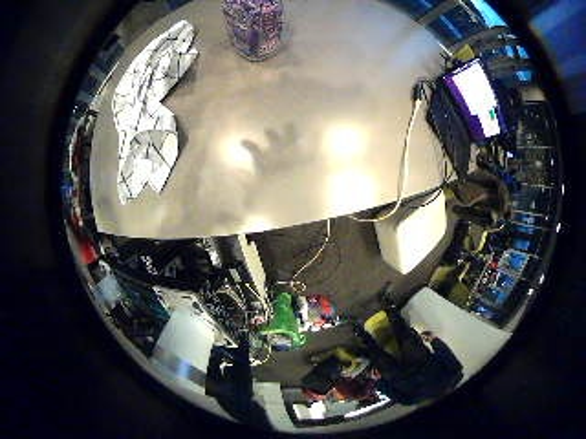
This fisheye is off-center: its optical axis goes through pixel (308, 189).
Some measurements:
depth of the table at (303, 156)
[cm] A rough figure will do. 23cm
Which is closer to the camera if you compare the point at (233, 297) and the point at (314, 174)? The point at (314, 174)
How far into the scene is the point at (295, 288), counting from the camera, in cm? A rough figure will do. 96cm
Guess how far the point at (237, 238) is from the lens. [cm] A rough figure will do. 52cm
Does the point at (200, 236) lie farther from the camera than the point at (347, 233)? No
What is the depth value of the point at (251, 187), in cm? A rough figure will do. 22cm
